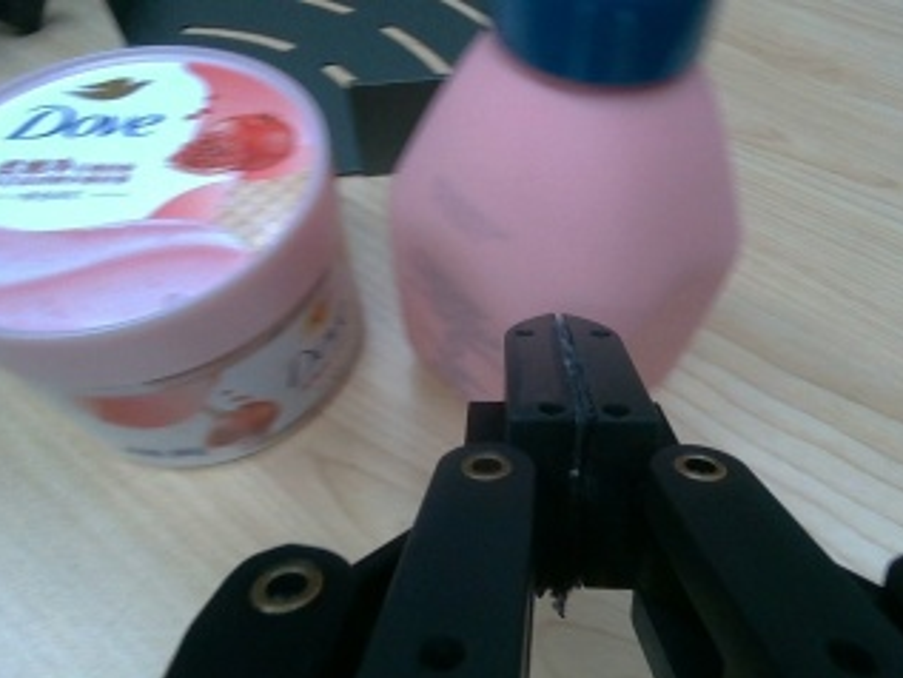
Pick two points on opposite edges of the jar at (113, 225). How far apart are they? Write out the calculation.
Actual size ≈ 10.8 cm
Edge pixels: (82, 59), (158, 462)
Apparent size = √((158 − 82)² + (462 − 59)²) = 410 px
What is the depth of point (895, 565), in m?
0.060
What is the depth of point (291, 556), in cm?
6.2
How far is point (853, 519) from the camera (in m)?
0.174
